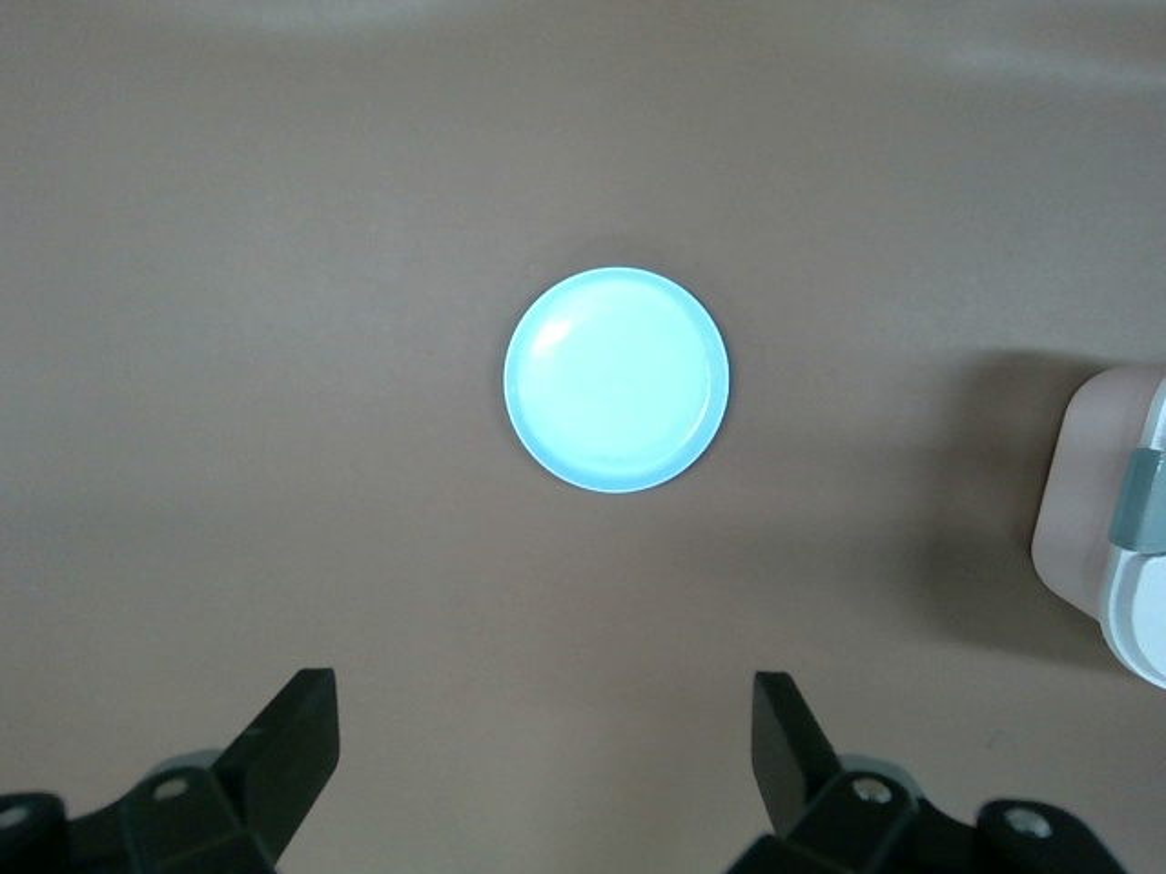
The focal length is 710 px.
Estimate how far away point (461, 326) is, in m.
0.606
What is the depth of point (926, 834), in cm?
10.1
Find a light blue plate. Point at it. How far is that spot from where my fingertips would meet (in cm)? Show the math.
Where the fingertips would meet: at (544, 711), depth ≈ 16.4 cm
Light blue plate: at (616, 363), depth ≈ 59.5 cm
Ahead = object depth − fingertip depth = 59.5 − 16.4 = 43.1 cm
Right of the fingertips ≈ 3.4 cm
Down from the fingertips ≈ -13.1 cm
Straight-line distance = √(ahead² + right² + down²) = √(43.1² + 3.4² + (-13.1)²) = 45.2 cm
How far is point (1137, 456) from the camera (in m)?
0.443
